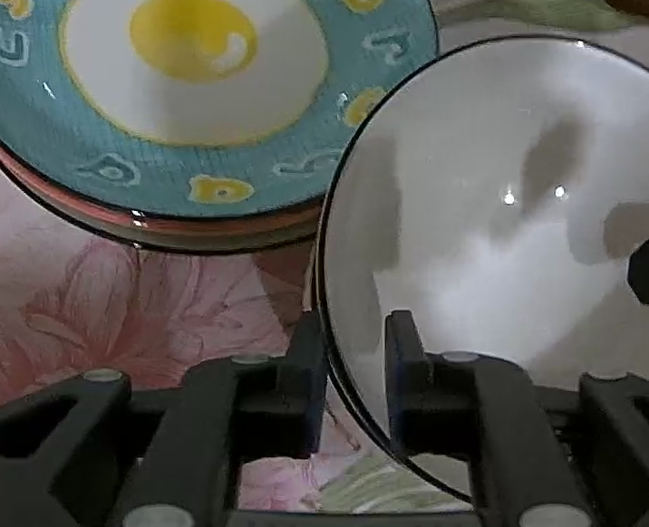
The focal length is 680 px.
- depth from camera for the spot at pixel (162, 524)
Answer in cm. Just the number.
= 6.4
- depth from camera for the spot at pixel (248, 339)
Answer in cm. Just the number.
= 24.7
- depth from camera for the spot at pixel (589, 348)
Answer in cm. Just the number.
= 18.3
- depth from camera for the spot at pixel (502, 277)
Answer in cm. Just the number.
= 18.7
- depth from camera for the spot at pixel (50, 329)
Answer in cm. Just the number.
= 23.0
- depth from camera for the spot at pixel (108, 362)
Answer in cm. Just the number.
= 23.1
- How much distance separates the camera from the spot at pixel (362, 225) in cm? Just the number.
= 16.3
